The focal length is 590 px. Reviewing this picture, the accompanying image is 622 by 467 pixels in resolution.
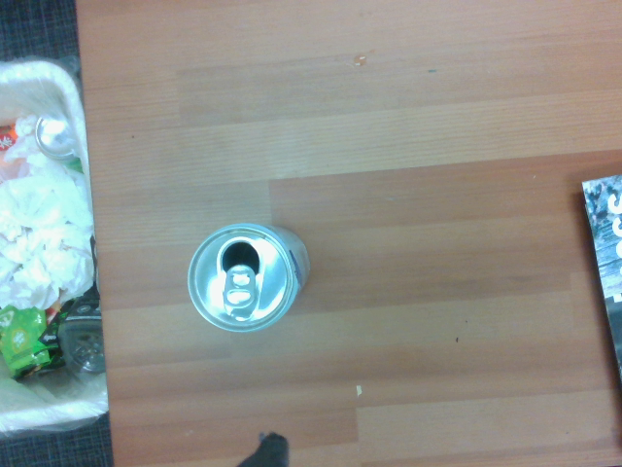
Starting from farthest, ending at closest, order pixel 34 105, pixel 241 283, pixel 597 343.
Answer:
pixel 34 105 > pixel 597 343 > pixel 241 283

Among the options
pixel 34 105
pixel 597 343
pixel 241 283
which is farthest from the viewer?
pixel 34 105

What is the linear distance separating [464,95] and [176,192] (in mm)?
227

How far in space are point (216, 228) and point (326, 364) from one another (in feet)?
0.43

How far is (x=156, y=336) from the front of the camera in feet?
1.45

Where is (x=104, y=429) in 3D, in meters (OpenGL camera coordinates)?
(-0.407, -0.396, -1.165)

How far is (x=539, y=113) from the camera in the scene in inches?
17.35

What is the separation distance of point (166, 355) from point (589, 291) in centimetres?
31.7

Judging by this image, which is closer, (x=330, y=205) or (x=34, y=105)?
(x=330, y=205)

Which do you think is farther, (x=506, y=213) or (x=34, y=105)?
(x=34, y=105)

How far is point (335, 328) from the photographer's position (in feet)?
1.45

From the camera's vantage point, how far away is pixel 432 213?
44.1cm

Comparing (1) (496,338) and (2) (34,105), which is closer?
(1) (496,338)

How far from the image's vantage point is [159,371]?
0.44m

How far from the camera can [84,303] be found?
2.000 ft

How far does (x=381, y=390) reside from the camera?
0.44 metres

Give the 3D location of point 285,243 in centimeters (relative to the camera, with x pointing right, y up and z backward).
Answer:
(-1.5, -0.9, -31.9)

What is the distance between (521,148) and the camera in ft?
1.45

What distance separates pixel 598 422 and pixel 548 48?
0.914ft

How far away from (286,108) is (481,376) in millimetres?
246

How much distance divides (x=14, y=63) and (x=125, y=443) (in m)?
0.38

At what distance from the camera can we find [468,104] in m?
0.44

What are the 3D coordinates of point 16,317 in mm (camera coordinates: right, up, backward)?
(-303, -92, -607)
